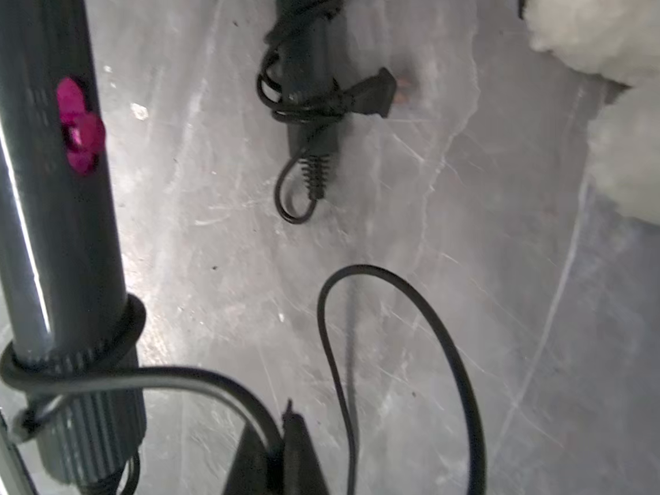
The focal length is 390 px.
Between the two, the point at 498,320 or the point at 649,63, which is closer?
the point at 649,63

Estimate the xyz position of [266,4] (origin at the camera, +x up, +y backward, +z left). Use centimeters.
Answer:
(16.3, -26.3, 4.5)

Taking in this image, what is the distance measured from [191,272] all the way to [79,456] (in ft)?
0.553

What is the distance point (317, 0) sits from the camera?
0.747 feet

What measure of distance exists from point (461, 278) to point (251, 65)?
0.215 metres

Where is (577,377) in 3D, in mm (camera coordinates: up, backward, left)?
(-91, -344, -184)

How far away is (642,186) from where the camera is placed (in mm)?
198

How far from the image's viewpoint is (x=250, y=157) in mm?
277

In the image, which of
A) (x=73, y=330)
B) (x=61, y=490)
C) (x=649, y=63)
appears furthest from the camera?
(x=61, y=490)

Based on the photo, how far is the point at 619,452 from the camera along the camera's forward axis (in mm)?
360

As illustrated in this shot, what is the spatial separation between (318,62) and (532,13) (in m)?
0.129

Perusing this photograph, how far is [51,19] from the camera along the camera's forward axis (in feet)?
0.286

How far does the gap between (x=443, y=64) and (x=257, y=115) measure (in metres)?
0.138

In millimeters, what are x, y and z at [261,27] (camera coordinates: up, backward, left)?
(148, -265, 49)

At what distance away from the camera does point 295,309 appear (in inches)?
11.79

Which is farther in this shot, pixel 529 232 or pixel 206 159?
pixel 529 232

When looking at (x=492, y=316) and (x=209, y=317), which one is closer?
(x=209, y=317)

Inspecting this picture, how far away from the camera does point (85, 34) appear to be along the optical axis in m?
0.098

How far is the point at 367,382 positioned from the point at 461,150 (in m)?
0.177

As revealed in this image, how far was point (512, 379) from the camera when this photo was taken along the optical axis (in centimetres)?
33.6

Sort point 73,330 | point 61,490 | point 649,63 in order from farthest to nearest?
point 61,490
point 649,63
point 73,330

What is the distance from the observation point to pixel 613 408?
0.353 meters

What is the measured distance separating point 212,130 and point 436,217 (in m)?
0.176
